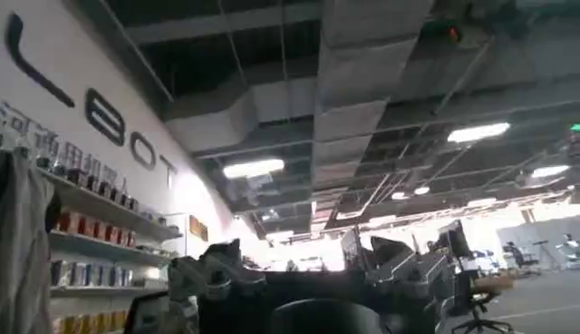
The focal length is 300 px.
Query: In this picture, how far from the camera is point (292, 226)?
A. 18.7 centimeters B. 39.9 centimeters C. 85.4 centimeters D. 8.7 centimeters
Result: C. 85.4 centimeters
